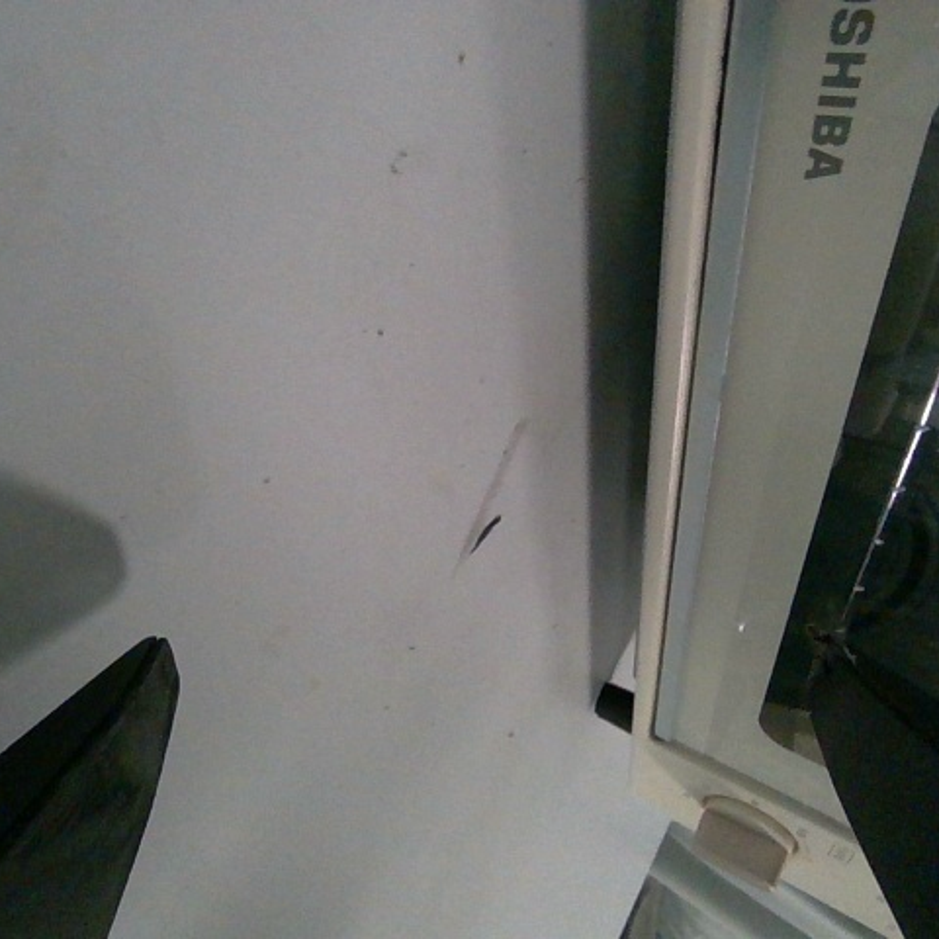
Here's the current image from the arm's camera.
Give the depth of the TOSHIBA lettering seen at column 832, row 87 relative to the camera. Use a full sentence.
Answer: Relative to the camera, the TOSHIBA lettering seen at column 832, row 87 sits at a depth of 13.3 centimetres.
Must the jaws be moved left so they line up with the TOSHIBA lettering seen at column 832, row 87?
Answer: No
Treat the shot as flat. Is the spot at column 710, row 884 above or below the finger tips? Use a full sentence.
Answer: In the shot, the spot at column 710, row 884 is below the finger tips.
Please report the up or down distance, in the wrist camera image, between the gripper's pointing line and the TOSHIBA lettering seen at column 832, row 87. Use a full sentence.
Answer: To bring the jaws onto the TOSHIBA lettering seen at column 832, row 87 vertically in the wrist view, the gripper should travel 6.1 centimetres up.
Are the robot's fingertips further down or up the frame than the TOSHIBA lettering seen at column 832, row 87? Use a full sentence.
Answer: The robot's fingertips are further down in the frame.
